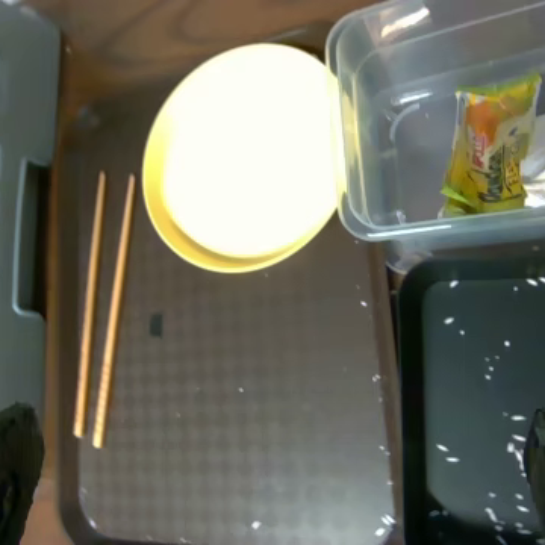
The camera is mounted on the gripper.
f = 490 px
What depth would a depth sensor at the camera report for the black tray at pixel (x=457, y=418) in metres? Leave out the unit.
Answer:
0.317
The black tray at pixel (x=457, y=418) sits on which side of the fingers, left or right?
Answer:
right
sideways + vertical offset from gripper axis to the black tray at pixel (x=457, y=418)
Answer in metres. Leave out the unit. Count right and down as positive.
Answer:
(0.116, 0.148)
